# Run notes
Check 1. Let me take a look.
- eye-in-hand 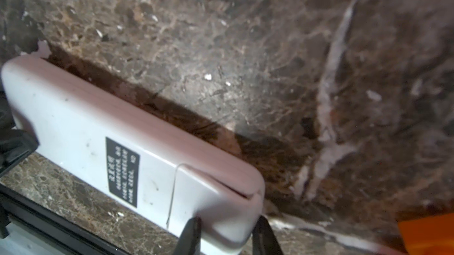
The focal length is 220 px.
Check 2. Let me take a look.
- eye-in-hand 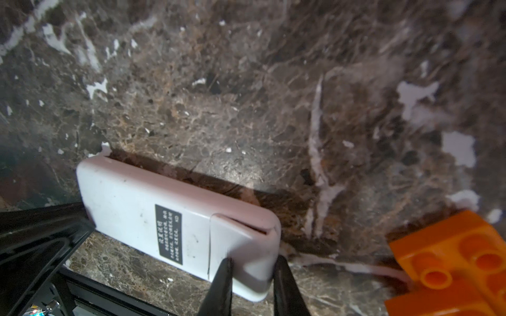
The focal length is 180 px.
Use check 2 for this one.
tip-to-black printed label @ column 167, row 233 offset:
Left 45 millimetres / up 10 millimetres / forward 11 millimetres.
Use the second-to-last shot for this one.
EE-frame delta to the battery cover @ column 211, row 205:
Left 4 millimetres / up 17 millimetres / back 3 millimetres.
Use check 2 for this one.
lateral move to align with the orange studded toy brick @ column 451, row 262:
Right 77 millimetres.
